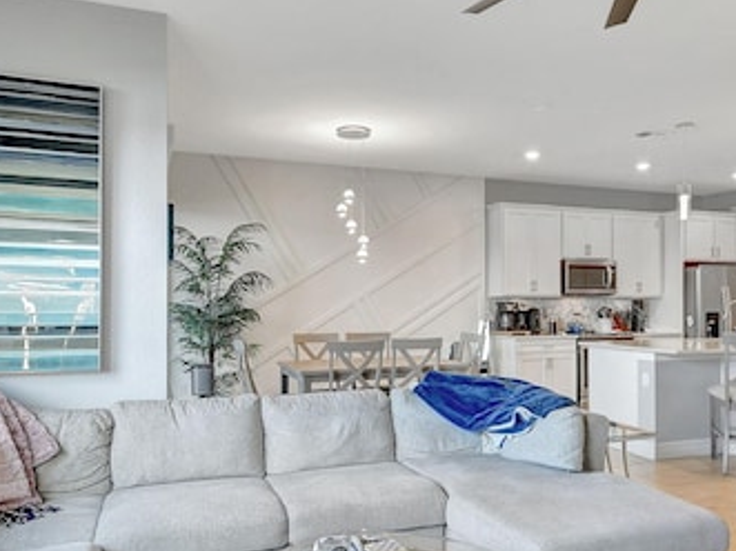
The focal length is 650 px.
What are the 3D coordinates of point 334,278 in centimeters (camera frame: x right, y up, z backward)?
(-35, -4, -688)

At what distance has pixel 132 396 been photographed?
3.36 meters

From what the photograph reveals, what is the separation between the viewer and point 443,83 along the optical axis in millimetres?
4346

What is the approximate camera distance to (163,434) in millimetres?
2946

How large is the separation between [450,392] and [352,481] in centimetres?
81

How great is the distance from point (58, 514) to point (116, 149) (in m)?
1.76

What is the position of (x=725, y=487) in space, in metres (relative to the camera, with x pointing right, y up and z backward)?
(2.31, -1.37, -4.15)

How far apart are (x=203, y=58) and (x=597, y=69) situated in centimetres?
242

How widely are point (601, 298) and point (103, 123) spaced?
6.61 metres

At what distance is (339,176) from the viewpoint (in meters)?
6.92

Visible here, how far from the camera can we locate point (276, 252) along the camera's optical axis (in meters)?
6.64

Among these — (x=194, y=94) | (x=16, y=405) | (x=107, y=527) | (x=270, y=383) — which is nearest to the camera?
(x=107, y=527)

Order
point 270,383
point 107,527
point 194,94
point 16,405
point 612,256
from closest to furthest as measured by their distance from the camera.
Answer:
point 107,527 → point 16,405 → point 194,94 → point 270,383 → point 612,256

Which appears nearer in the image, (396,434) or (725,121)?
(396,434)

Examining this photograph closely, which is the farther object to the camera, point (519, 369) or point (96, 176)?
point (519, 369)

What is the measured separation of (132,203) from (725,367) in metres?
4.00

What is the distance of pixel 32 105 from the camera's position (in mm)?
3162

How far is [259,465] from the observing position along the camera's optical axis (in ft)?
9.99

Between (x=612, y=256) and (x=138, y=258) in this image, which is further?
(x=612, y=256)

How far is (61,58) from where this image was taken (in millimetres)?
3248

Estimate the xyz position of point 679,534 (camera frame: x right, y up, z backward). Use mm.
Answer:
(1112, -926, -2302)

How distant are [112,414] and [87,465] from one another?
25cm

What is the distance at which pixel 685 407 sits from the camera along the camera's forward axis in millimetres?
5025
